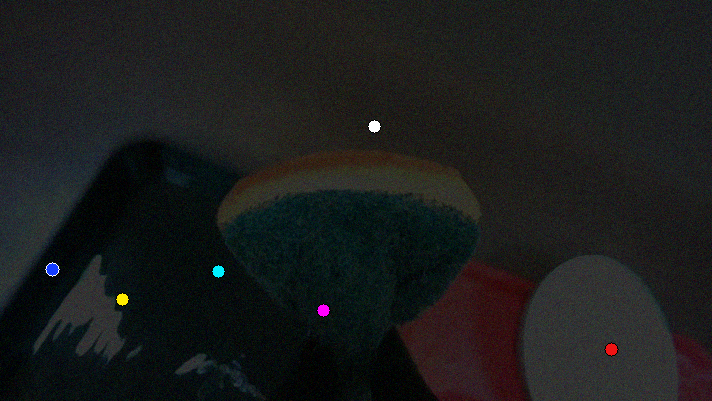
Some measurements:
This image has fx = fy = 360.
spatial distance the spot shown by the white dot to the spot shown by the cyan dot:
19.8 cm
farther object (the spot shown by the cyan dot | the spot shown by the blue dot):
the spot shown by the cyan dot
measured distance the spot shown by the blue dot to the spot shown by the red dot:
47.6 cm
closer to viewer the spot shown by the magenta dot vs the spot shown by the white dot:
the spot shown by the magenta dot
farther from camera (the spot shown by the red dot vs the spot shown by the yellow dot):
the spot shown by the red dot
